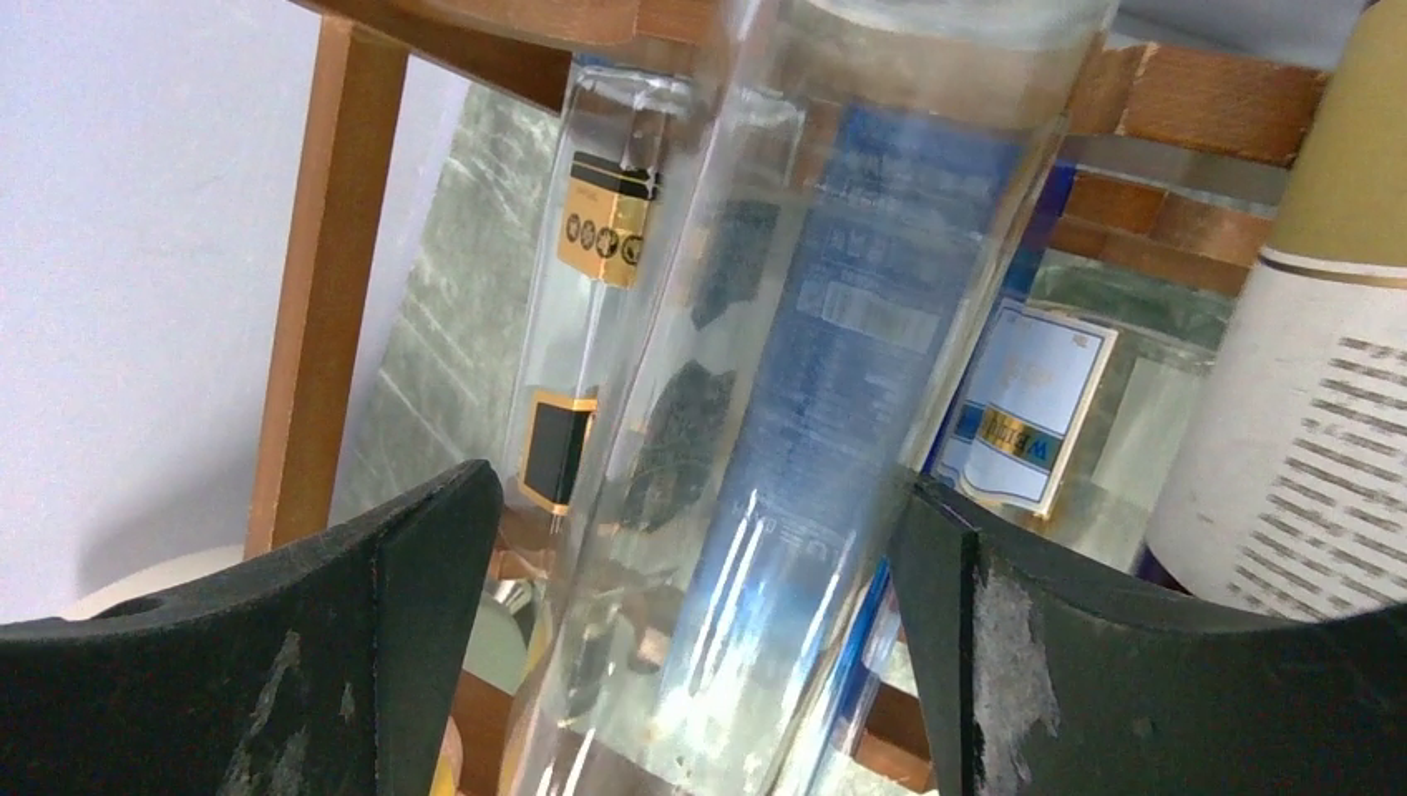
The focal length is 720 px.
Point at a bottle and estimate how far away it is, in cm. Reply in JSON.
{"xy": [730, 513], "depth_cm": 12.8}
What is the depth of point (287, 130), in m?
0.394
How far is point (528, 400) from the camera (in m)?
0.263
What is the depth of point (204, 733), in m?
0.065
